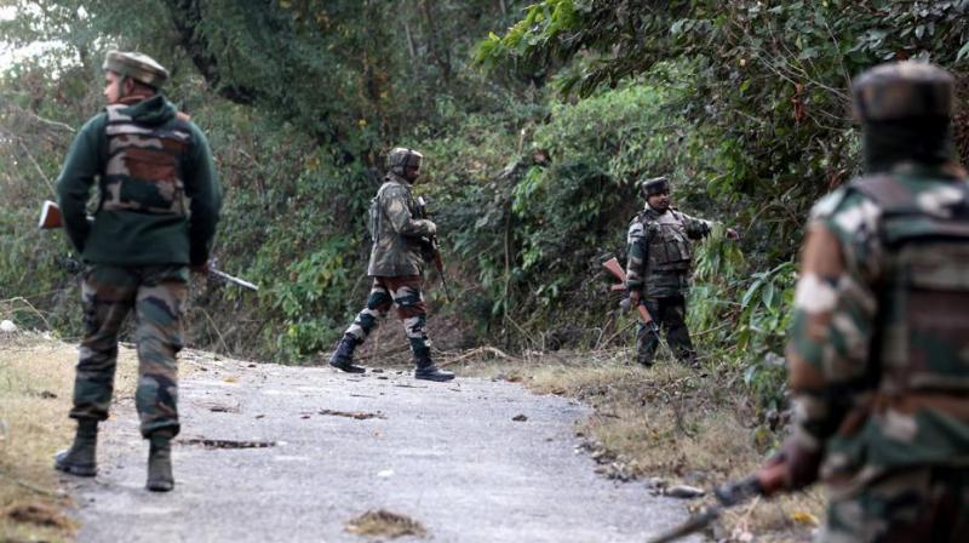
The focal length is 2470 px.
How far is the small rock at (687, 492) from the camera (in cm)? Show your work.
Endpoints: (664, 489), (705, 493)
True size ≈ 18.9 cm
Size in the image = √((705 − 664)² + (493 − 489)²) = 41 px
Distance from the camera = focal length × true size ÷ size in the image = 2470 × 18.9 ÷ 41 = 1138.6 cm
